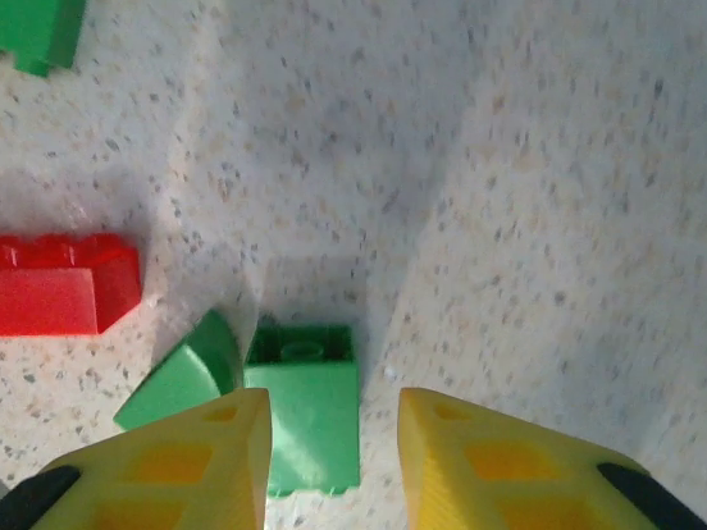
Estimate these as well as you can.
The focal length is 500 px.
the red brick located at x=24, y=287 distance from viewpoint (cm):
13.3
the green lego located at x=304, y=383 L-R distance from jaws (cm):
left by 0.8
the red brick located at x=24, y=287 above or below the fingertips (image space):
above
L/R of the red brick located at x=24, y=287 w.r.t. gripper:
left
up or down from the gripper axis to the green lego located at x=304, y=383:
down
